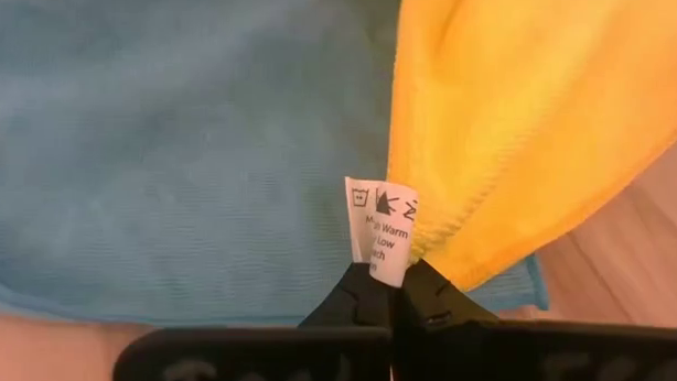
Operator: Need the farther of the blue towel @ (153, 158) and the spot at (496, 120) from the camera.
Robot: blue towel @ (153, 158)
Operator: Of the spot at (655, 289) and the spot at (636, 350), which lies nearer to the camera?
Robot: spot at (636, 350)
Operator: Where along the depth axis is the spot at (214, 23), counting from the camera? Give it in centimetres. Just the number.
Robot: 19.0
